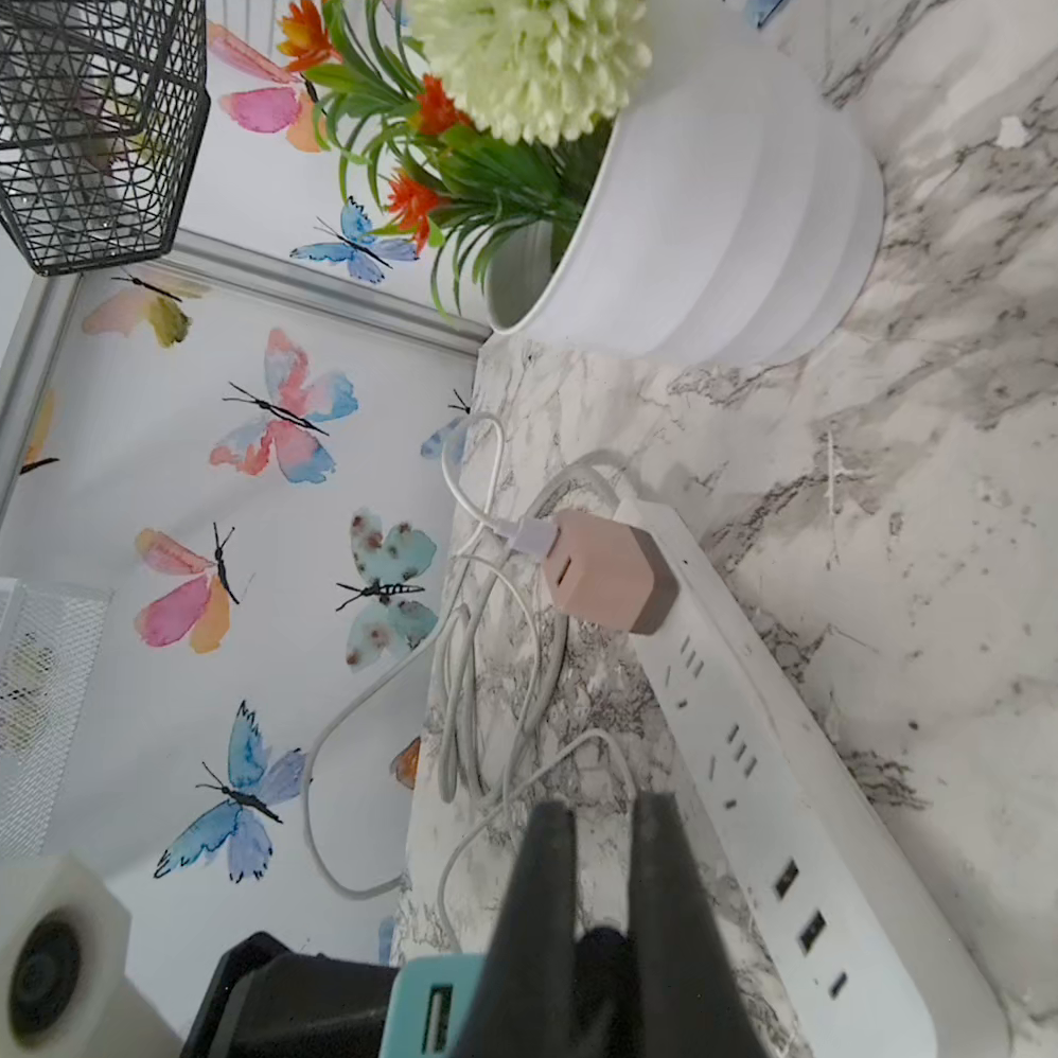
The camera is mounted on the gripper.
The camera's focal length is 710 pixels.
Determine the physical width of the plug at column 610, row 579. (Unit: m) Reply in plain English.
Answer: Edge to edge, the plug at column 610, row 579 spans 0.053m.
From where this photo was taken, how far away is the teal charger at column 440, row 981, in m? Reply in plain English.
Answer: The depth of the teal charger at column 440, row 981 is 0.154m.
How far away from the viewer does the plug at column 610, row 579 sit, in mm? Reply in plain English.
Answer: The distance from the camera to the plug at column 610, row 579 is 270mm.
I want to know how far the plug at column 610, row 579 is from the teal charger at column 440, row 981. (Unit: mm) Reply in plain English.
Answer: The straight-line distance between the plug at column 610, row 579 and the teal charger at column 440, row 981 is 137mm.
